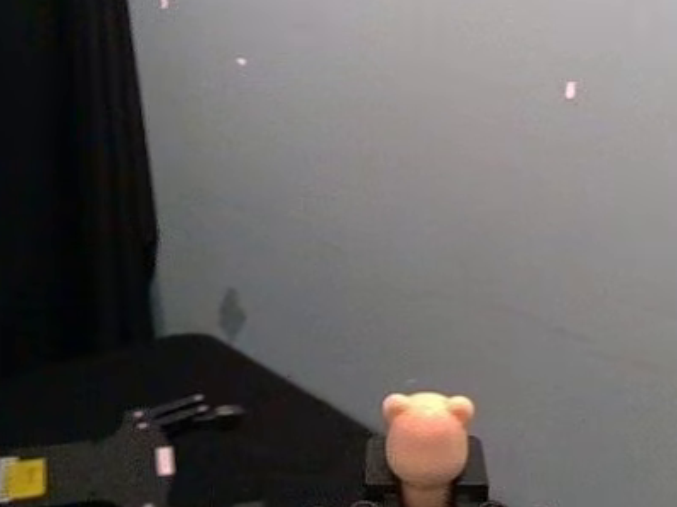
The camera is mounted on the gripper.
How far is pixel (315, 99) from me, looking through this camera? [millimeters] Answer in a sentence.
In camera coordinates, pixel (315, 99) has a depth of 696 millimeters.

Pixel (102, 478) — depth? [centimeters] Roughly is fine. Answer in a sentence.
Pixel (102, 478) appears at a camera distance of 41 centimeters.

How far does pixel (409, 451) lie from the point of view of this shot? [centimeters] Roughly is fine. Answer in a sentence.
The depth of pixel (409, 451) is 14 centimeters.

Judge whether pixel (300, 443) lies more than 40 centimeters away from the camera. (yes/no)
yes

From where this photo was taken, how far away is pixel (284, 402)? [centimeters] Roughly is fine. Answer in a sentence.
In camera coordinates, pixel (284, 402) has a depth of 78 centimeters.

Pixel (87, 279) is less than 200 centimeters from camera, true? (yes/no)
yes

